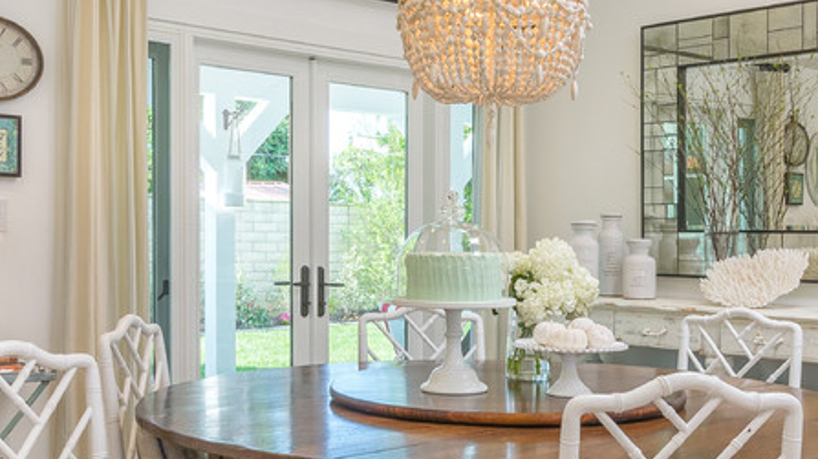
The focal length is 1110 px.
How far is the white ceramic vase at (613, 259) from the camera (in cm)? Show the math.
Edges: (612, 213), (612, 296)
Real size ≈ 37.9 cm
Size in pixels = 296 − 213 = 83 px
Distance = focal length × real size / size in pixels = 1110 × 37.9 / 83 = 506.9 cm
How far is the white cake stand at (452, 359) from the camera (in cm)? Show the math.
Edges: (393, 302), (514, 302)
Real size ≈ 28.5 cm
Size in pixels = 514 − 393 = 121 px
Distance = focal length × real size / size in pixels = 1110 × 28.5 / 121 = 261.4 cm
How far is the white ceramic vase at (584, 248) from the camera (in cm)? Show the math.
Edges: (594, 220), (598, 284)
Real size ≈ 28.0 cm
Size in pixels = √((598 − 594)² + (284 − 220)²) = 64 px
Distance = focal length × real size / size in pixels = 1110 × 28.0 / 64 = 485.6 cm
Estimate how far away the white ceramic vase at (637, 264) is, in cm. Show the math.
Edges: (639, 237), (639, 298)
Real size ≈ 27.3 cm
Size in pixels = 298 − 237 = 61 px
Distance = focal length × real size / size in pixels = 1110 × 27.3 / 61 = 496.8 cm
